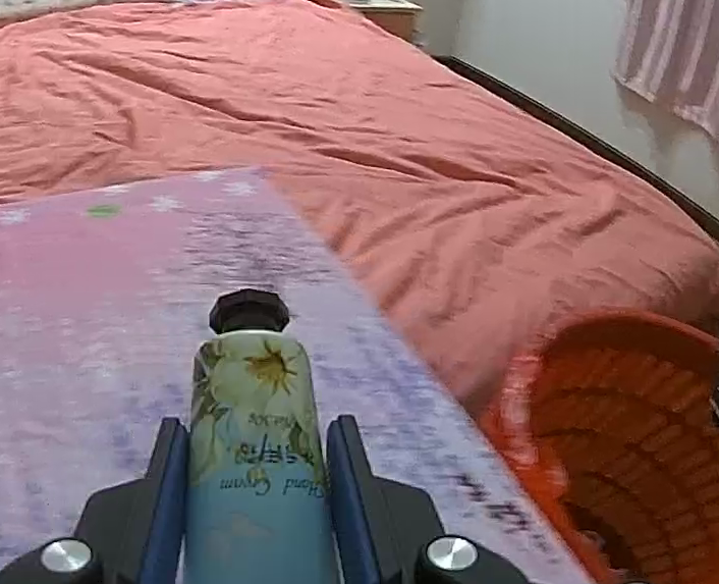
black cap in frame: yes
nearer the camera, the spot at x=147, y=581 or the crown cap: not in the image
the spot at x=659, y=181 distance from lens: 98 inches
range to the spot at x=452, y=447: 13 inches
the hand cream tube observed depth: 4 inches
